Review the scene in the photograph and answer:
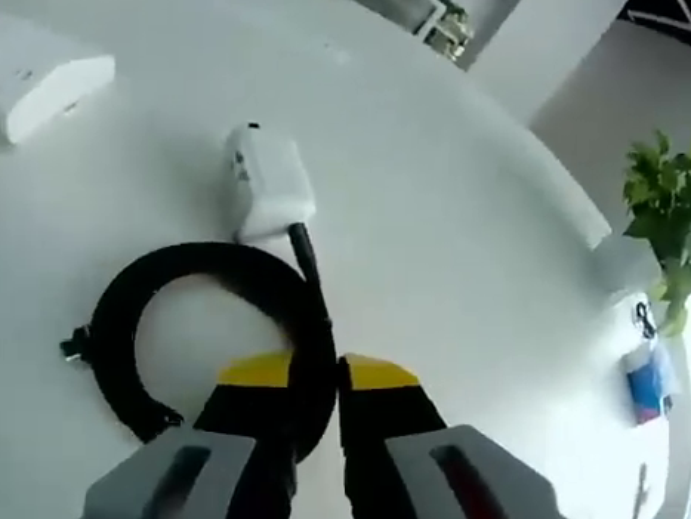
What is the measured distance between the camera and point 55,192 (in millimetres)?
109

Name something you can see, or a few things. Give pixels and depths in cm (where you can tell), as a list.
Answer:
- white charger brick (264, 179): 13.0 cm
- desk (443, 209)

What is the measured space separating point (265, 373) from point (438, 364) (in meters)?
0.130

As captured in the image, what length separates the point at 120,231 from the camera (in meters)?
0.125

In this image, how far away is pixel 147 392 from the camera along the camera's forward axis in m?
0.095

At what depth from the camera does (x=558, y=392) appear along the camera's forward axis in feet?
0.807

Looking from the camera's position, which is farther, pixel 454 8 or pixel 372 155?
pixel 454 8

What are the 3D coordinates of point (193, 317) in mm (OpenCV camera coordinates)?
(-65, 26, 123)

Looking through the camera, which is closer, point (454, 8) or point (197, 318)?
point (197, 318)

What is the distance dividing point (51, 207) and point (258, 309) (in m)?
0.123

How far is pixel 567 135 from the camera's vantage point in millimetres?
2139

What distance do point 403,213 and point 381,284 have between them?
74mm

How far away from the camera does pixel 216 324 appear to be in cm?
12.7

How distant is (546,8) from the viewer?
141.7 centimetres

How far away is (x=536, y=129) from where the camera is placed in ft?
7.273

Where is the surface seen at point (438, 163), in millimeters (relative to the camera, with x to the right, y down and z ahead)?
(102, -102, 318)

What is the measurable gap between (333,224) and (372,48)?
0.417 m

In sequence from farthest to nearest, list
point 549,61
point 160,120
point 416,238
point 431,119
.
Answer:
point 549,61 > point 431,119 > point 416,238 > point 160,120
